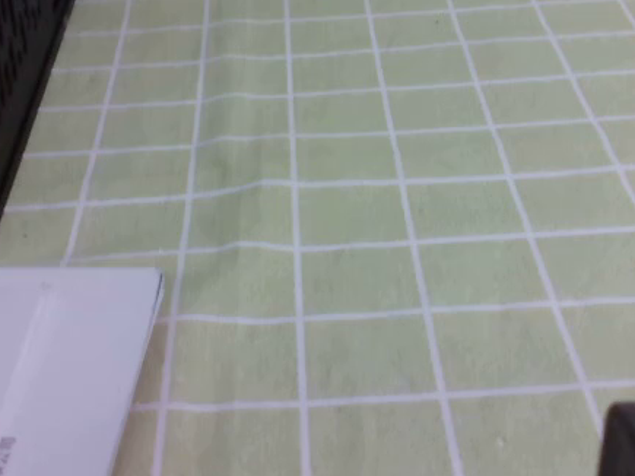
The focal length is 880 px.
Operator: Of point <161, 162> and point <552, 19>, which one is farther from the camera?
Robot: point <552, 19>
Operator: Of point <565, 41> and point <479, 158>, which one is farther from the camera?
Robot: point <565, 41>
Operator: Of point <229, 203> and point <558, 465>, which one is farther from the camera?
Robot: point <229, 203>
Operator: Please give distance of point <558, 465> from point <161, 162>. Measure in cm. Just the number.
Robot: 21.6
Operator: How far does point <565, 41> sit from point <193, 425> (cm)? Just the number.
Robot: 29.6
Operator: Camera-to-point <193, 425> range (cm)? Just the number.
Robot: 29.0
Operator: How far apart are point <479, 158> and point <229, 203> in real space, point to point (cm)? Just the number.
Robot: 11.4
